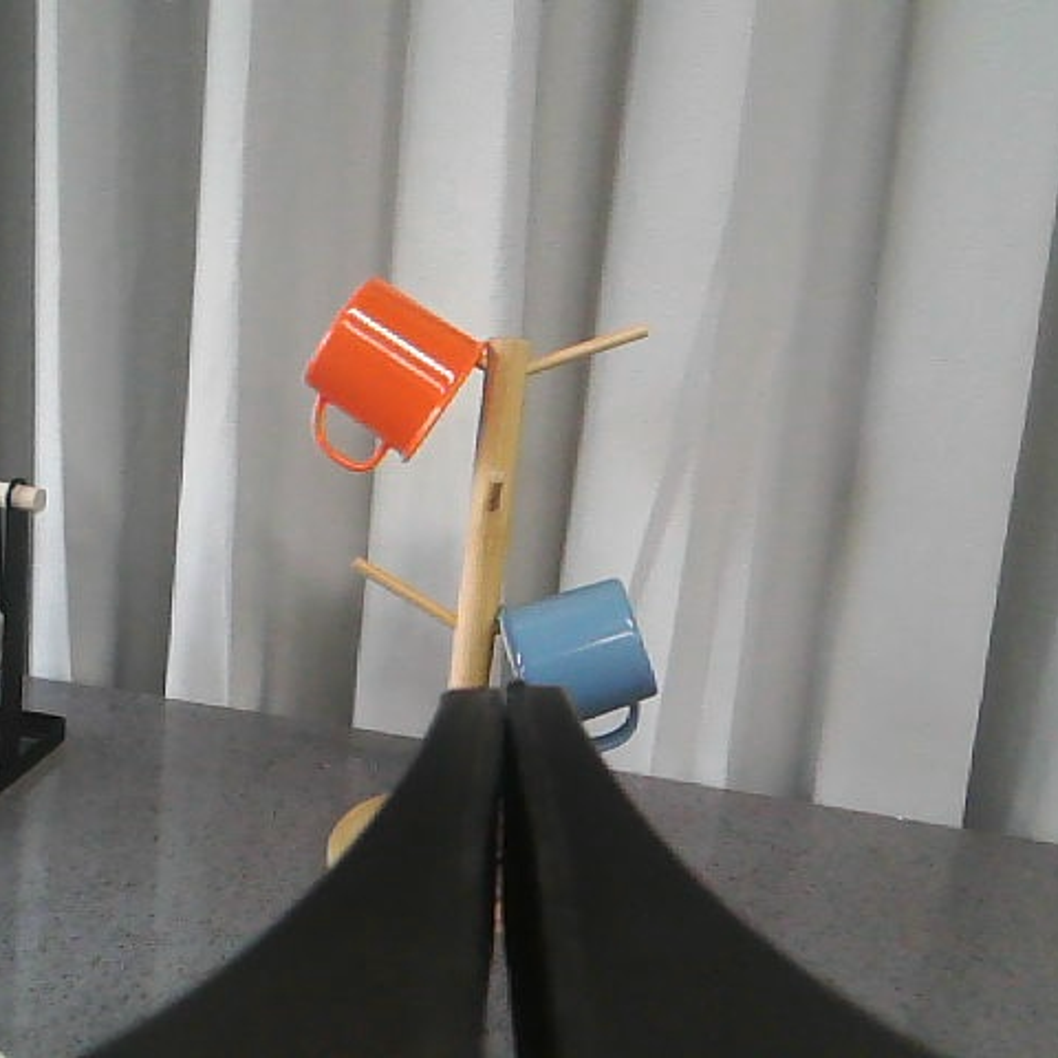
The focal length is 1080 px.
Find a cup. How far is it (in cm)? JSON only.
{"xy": [391, 364], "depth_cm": 52.6}
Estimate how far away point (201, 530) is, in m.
0.74
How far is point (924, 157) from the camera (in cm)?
63.0
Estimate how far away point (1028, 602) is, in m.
0.69
